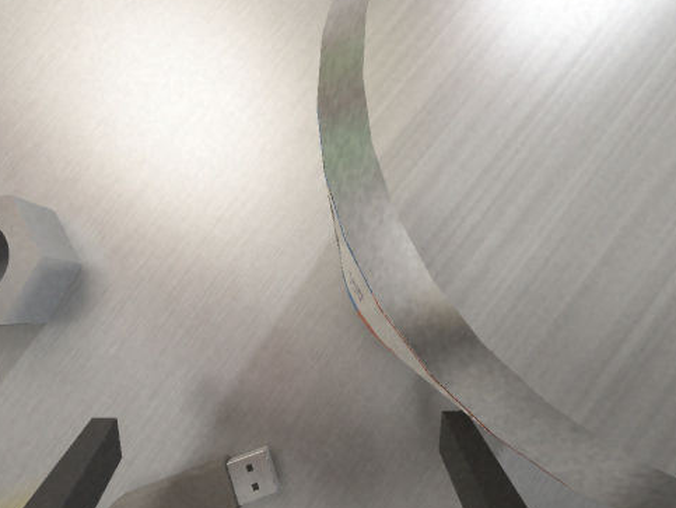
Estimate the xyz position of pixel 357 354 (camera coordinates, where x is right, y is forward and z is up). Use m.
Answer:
(0.006, 0.140, -0.031)

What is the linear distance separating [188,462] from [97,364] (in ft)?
0.14

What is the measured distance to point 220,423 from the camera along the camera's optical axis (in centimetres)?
13.8

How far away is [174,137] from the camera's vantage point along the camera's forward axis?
0.15 meters

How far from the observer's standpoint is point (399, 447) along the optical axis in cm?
13.6

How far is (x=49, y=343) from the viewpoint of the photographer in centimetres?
14.3

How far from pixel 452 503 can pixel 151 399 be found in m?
0.10

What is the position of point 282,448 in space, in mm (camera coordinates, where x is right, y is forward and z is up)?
(-17, 137, -59)

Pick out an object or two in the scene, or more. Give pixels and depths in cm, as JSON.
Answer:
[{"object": "can", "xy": [566, 185], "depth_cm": 3.4}, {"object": "USB stick", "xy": [188, 500], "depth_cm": 12.8}]

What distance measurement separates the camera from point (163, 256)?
0.15 m

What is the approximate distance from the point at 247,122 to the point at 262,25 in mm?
37

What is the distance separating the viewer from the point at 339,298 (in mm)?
143

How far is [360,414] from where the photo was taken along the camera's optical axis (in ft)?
0.45

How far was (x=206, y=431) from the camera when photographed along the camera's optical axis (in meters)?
0.14
